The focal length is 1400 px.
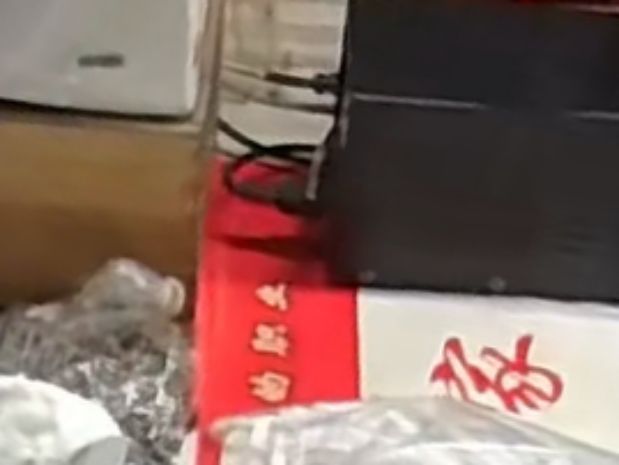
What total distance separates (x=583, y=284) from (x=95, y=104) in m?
0.24

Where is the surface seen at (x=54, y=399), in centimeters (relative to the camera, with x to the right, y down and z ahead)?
(-9.2, 6.0, 51.2)

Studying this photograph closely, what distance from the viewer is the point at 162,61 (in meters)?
0.53

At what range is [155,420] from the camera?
53.9 centimetres

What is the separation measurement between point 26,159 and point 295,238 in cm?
15.3

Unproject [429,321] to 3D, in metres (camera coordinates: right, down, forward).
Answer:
(0.053, 0.039, 0.621)

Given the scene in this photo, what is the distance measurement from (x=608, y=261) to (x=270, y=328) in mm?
157

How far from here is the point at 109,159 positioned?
1.837ft

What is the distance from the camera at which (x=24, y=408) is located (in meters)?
0.52

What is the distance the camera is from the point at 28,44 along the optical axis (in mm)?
526

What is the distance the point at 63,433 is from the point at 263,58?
346 millimetres

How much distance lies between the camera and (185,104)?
54.7cm

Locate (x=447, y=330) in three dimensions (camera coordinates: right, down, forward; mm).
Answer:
(61, 43, 617)

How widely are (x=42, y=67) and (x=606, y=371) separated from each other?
0.27 m

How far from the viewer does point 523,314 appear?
62.7cm

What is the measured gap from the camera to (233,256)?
0.64m

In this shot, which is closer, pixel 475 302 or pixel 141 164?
pixel 141 164

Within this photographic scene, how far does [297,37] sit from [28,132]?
0.29m

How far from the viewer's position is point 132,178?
56.3cm
